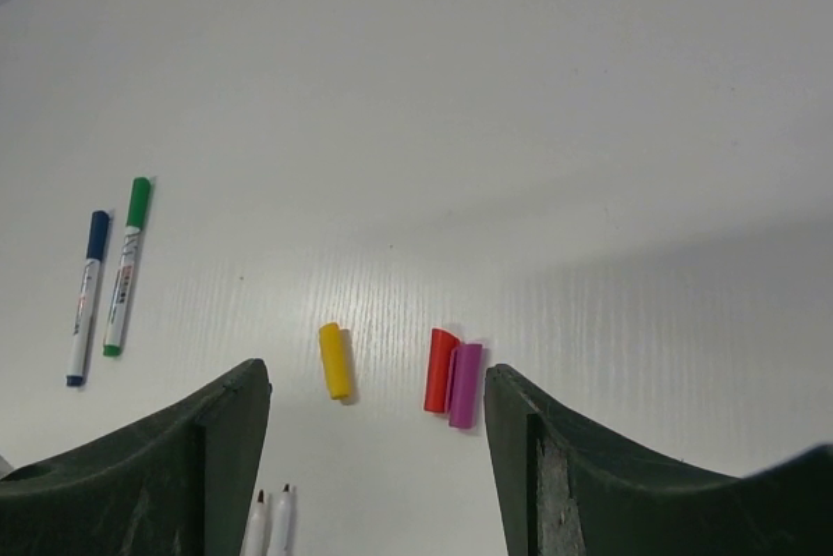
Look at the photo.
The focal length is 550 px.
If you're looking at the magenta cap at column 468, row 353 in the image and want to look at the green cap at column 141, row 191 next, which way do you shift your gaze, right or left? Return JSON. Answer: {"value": "left"}
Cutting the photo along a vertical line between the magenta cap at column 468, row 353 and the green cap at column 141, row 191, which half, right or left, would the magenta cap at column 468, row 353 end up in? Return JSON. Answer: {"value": "right"}
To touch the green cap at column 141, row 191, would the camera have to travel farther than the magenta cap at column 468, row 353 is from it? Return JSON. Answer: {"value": "yes"}
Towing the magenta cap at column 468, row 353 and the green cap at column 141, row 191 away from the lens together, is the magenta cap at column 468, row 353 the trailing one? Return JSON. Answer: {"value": "yes"}
